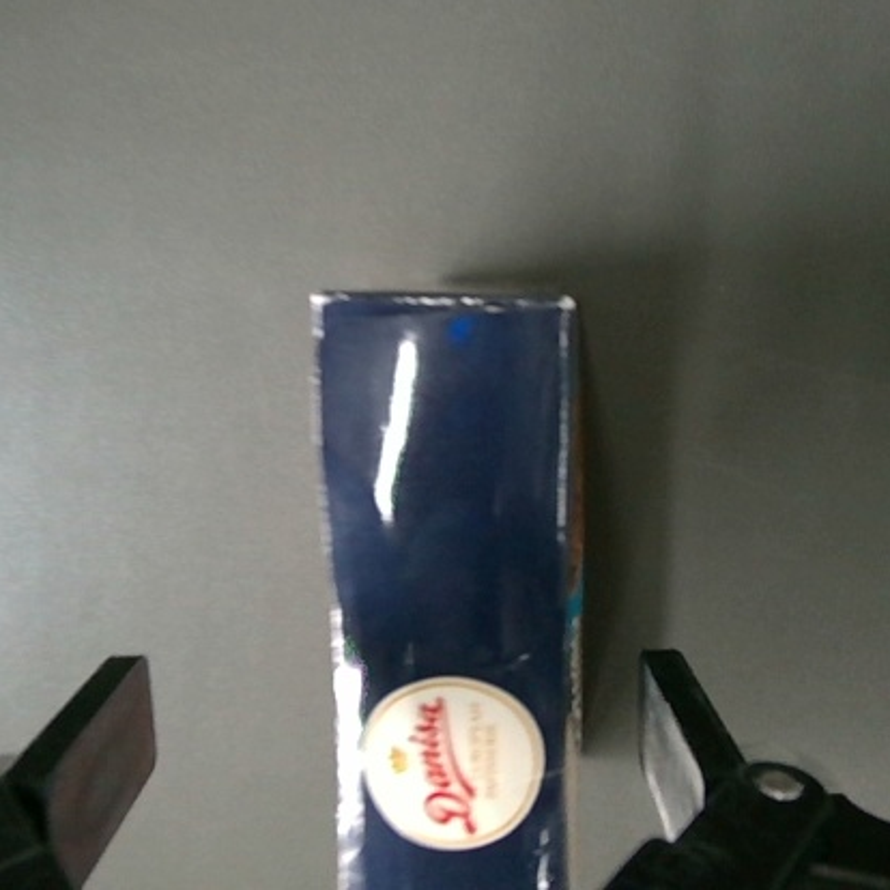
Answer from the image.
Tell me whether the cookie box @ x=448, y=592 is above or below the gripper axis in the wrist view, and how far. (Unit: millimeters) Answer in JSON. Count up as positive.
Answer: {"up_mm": 9}
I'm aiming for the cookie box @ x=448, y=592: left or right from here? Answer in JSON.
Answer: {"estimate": "right"}
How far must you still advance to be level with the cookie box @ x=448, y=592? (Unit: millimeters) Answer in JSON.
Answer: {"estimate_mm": 9}
